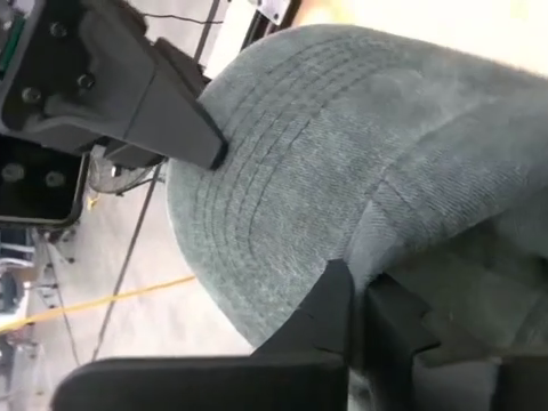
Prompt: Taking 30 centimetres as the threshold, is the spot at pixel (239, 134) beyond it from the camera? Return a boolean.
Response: False

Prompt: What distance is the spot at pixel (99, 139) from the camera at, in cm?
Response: 17.6 centimetres

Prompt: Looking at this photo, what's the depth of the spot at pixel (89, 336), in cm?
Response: 459.5 centimetres

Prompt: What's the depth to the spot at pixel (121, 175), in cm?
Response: 268.3 centimetres

